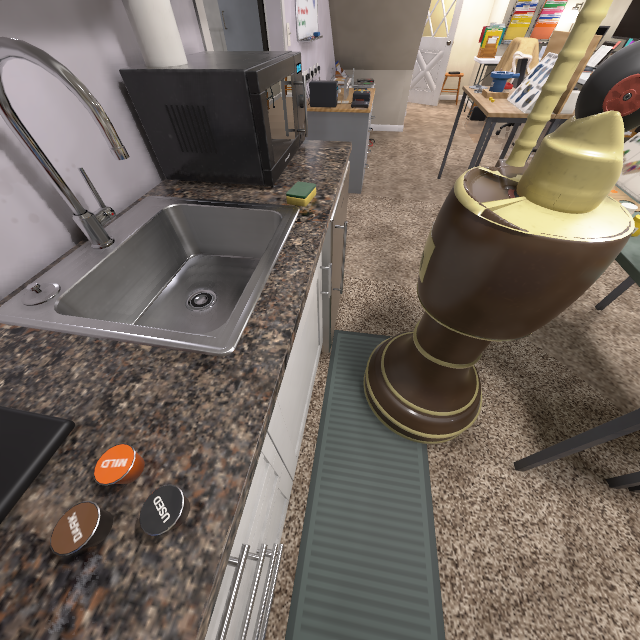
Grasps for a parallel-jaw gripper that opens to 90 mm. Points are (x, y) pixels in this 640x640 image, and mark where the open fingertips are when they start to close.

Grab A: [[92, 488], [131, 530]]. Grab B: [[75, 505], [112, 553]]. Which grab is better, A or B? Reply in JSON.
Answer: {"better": "B", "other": "blocked"}

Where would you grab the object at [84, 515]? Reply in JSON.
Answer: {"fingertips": [[70, 563], [121, 506]]}

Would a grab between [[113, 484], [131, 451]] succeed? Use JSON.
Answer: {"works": false, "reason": "too_narrow"}

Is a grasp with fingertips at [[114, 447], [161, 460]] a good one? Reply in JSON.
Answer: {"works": true}

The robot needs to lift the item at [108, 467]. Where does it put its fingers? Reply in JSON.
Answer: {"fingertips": [[107, 494], [136, 443]]}

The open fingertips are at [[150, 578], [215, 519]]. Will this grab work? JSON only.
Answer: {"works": false, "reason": "misses"}

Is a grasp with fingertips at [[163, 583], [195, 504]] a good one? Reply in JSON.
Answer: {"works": false, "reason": "finger_hits_object"}

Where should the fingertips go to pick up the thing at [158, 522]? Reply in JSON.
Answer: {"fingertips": [[157, 548], [186, 478]]}

